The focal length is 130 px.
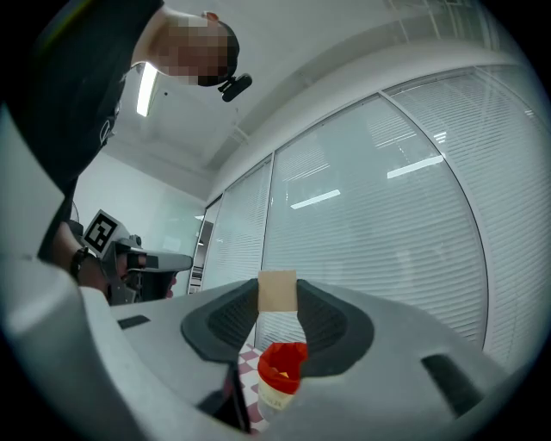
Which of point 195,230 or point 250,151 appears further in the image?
point 195,230

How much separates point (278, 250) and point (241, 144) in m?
2.54

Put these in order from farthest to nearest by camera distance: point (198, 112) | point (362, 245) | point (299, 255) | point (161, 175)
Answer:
point (161, 175) > point (198, 112) > point (299, 255) > point (362, 245)

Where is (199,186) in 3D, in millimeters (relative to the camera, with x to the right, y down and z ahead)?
(-1835, -731, 2791)

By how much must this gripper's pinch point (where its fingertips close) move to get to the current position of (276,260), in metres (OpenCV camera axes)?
(0.011, 0.212, 0.660)

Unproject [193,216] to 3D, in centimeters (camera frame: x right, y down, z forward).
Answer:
(-170.1, -0.9, 239.7)

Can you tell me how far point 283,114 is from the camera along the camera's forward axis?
1556 mm

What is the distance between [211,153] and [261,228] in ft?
8.54

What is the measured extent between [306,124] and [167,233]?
2665mm

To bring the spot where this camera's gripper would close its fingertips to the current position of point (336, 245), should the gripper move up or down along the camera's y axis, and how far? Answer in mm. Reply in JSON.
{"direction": "down", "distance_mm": 80}

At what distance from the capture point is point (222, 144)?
92.99 inches

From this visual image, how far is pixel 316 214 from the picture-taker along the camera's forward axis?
2.286 ft

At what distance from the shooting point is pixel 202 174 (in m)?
2.91

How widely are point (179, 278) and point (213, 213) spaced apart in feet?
4.58

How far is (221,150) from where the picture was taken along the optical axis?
2660 mm

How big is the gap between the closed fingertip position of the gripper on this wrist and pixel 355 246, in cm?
52.6

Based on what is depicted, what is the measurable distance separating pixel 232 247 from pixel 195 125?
2.57 metres

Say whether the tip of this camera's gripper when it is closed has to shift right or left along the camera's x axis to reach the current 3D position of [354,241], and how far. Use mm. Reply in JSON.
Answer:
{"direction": "right", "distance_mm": 346}

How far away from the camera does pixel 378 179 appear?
511mm

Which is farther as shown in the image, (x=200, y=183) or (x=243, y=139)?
(x=200, y=183)

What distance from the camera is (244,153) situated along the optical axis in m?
2.04

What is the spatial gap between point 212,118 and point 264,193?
210.9cm

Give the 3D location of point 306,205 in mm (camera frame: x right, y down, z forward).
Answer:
(181, -71, 770)

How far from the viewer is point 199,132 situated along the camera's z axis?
218.1cm

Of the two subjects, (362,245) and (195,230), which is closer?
(362,245)

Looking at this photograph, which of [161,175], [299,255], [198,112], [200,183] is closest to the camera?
[299,255]

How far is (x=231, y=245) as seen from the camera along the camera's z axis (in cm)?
123.1
